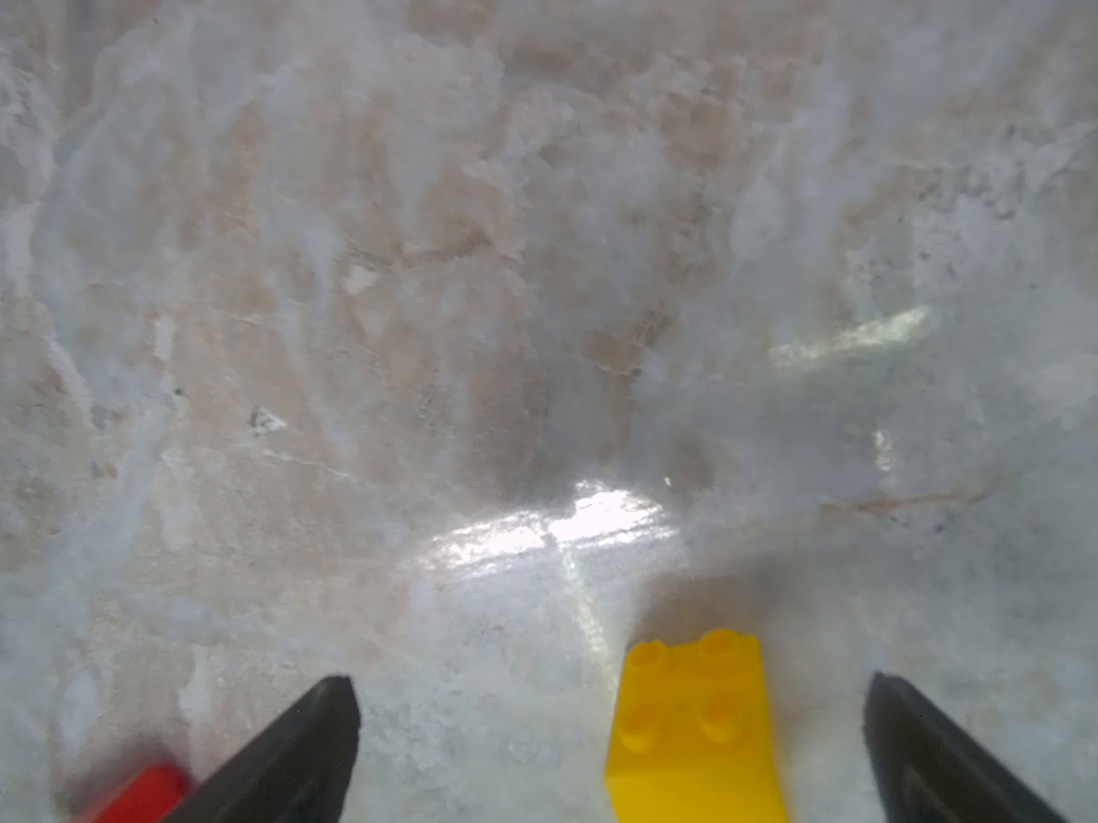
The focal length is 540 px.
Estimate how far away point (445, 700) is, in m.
0.143
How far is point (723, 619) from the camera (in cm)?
12.3
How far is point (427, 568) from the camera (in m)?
0.132
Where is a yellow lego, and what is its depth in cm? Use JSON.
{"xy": [692, 786], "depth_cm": 9.7}
